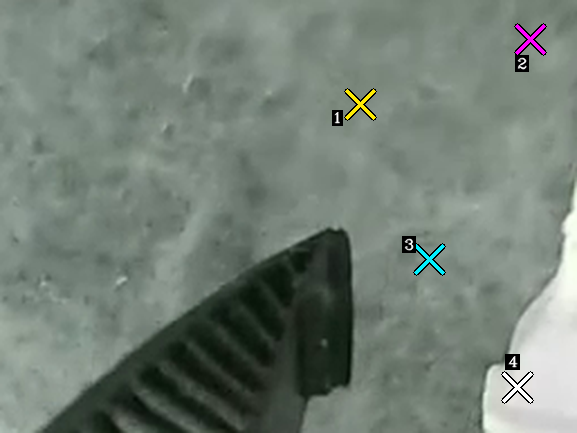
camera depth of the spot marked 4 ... 0.131 meters.
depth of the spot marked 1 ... 0.134 meters.
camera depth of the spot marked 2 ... 0.123 meters.
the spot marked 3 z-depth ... 0.140 meters.
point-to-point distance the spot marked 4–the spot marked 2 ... 0.045 meters.
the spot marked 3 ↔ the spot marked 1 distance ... 0.024 meters.
